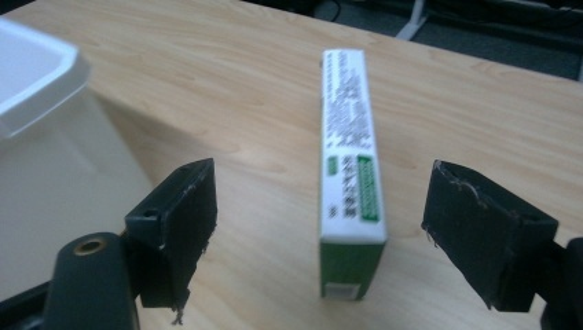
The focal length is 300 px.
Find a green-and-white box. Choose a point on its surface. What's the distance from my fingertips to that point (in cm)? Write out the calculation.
Where the fingertips would meet: at (314, 182), depth ~ 11.2 cm
Green-and-white box: at (349, 179), depth ~ 13.8 cm
Forward = object depth - fingertip depth = 13.8 - 11.2 = 2.6 cm
Right of the fingertips ~ 1.8 cm
Down from the fingertips ~ 0.0 cm
Distance = sqrt(forward**2 + right**2 + down**2) = sqrt(2.6**2 + 1.8**2 + 0.0**2) = 3.2 cm
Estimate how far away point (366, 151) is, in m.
0.15
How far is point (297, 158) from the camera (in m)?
0.27
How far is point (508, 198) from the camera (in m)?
0.07
